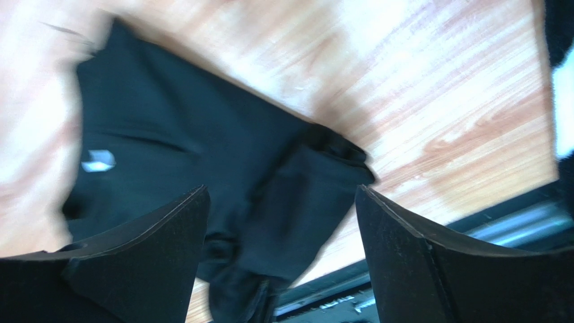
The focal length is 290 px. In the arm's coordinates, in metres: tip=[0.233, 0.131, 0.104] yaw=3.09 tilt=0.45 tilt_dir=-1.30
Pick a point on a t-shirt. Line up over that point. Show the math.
T-shirt: at (202, 147)
Spot straight below the gripper: (300, 133)
Error right in the image ~ -0.083 m
Error up in the image ~ -0.017 m
Image right, in the arm's axes = (cos(yaw), sin(yaw)) = (cos(3.09), sin(3.09)) = (-0.999, 0.052)
Image up, in the arm's axes = (-sin(yaw), cos(yaw)) = (-0.052, -0.999)
Move = error right * image right + error up * image up = -0.083 * (-0.999, 0.052) + (-0.017) * (-0.052, -0.999) = (0.084, 0.013) m
Target = tip + move = (0.233, 0.131) + (0.084, 0.013) = (0.317, 0.144) m
Distance to move = sqrt(0.084**2 + 0.013**2) = 0.085 m
Lined up before moving (within 0.02 m)? 0.085 >= 0.02, so no
